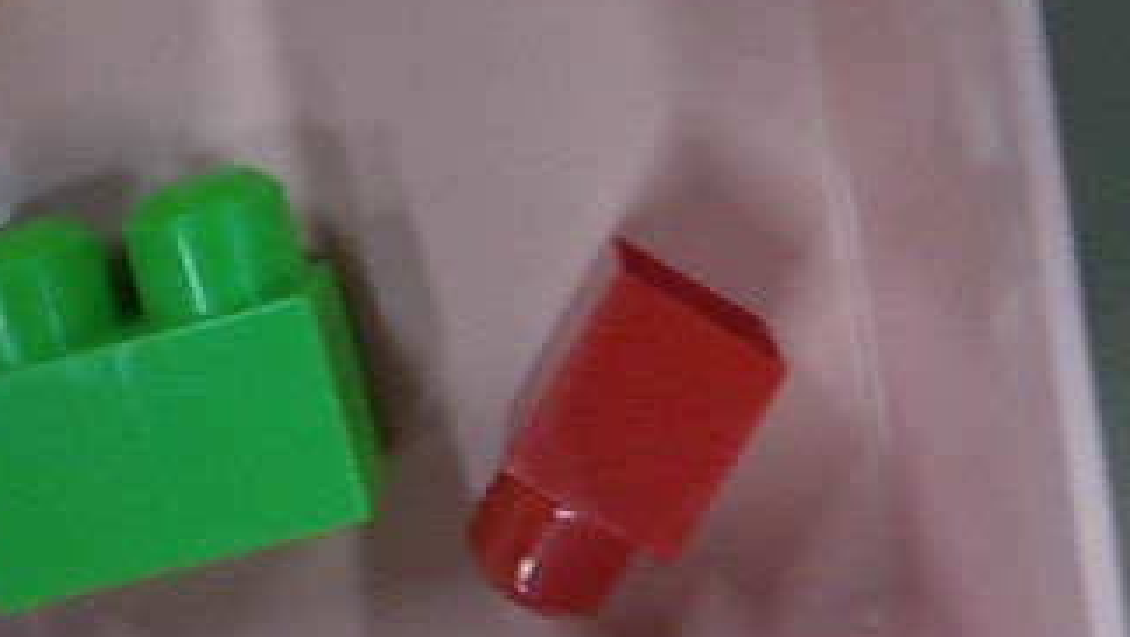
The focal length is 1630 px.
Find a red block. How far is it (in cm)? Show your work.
Position in the image: (634, 435)
Endpoints: (535, 403), (712, 494)
Size in the image = sqrt((712 - 535)^2 + (494 - 403)^2) = 199 px
Actual size ≈ 3.2 cm
Depth = focal length * actual size / size in the image = 1630 * 3.2 / 199 = 26.2 cm
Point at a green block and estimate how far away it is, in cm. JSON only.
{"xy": [120, 446], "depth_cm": 25.9}
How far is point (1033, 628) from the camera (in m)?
0.208
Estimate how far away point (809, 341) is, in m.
0.285
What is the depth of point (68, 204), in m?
0.285
